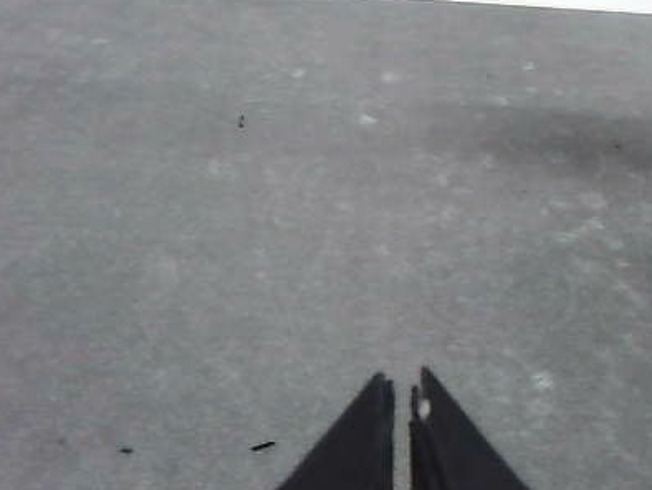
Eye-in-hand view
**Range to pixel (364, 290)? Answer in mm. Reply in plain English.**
About 332 mm from the camera.

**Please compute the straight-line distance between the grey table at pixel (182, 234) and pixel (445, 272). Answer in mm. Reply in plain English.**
approx 125 mm

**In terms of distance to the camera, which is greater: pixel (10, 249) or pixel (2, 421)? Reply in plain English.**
I'd go with pixel (10, 249).

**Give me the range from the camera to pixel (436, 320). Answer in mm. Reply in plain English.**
Approximately 317 mm.

